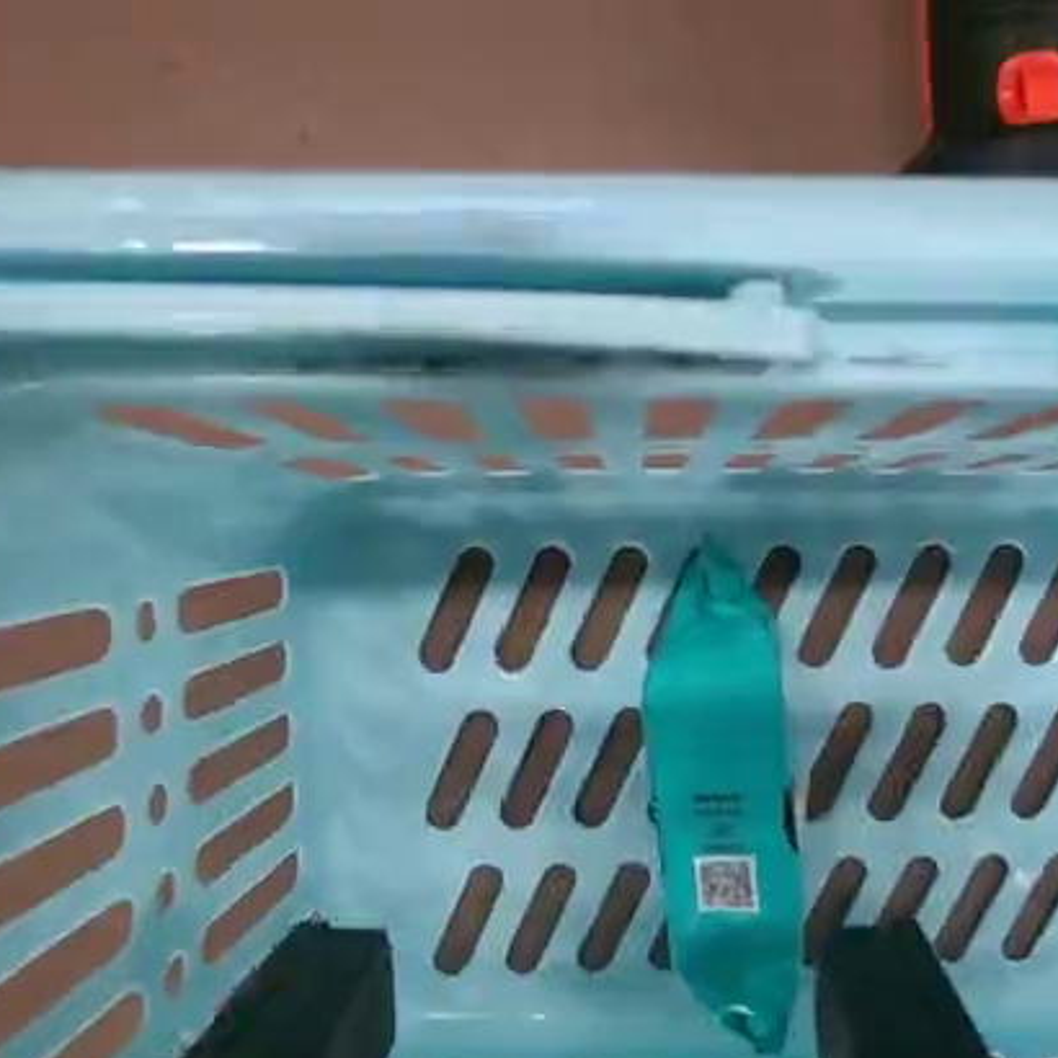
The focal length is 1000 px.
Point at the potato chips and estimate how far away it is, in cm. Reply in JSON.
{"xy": [716, 803], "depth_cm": 25.0}
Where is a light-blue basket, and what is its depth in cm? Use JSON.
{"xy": [359, 316], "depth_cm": 10.6}
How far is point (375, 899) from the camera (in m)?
0.30
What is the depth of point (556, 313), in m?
0.11
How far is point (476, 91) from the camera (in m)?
0.27
